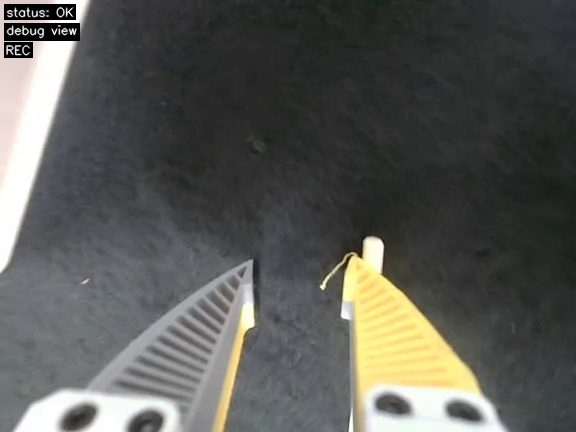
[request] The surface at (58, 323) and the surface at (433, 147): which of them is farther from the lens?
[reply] the surface at (58, 323)
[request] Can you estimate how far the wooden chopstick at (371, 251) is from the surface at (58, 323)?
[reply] ~10.9 cm
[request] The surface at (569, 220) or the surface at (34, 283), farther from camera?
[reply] the surface at (34, 283)
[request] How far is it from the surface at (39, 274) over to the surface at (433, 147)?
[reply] ~13.0 cm
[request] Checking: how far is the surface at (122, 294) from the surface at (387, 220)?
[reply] ~8.8 cm
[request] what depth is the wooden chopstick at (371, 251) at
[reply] ~12.1 cm
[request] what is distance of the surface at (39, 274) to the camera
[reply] ~13.7 cm
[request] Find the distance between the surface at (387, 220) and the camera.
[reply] ~11.9 cm
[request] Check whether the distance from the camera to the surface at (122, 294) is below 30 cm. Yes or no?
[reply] yes
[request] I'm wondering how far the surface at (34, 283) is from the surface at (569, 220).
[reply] ~16.6 cm
